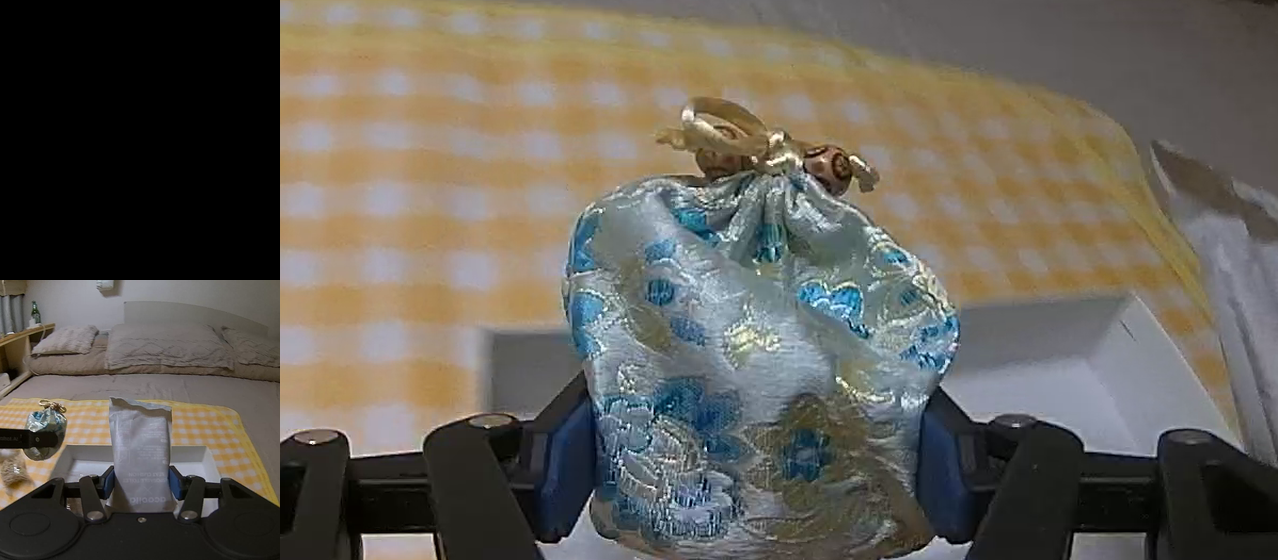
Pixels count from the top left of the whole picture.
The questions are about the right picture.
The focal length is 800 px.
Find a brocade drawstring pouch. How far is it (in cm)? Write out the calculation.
Pixel: (757, 372)
Opposite edges: (583, 362), (957, 313)
Size in the image = sqrt((957 - 583)^2 + (362 - 313)^2) = 377 px
Physical size ≈ 6.2 cm
Depth = focal length * physical size / size in the image = 800 * 6.2 / 377 = 13.2 cm
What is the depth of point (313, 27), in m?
0.395
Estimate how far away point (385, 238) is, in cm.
31.8
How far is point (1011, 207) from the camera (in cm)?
48.7
